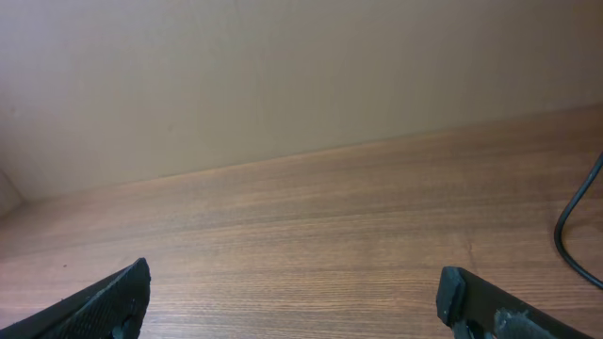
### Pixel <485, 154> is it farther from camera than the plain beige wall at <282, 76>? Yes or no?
No

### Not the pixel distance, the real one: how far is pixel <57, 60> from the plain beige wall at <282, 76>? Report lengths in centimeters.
Somewhere around 49.9 cm.

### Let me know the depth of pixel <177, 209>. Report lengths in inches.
Close to 22.7 in.

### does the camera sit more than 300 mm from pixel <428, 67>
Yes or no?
Yes

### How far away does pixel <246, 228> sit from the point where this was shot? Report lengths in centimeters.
Depth: 46.1 cm.

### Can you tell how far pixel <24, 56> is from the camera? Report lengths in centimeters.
66.6 cm or so.

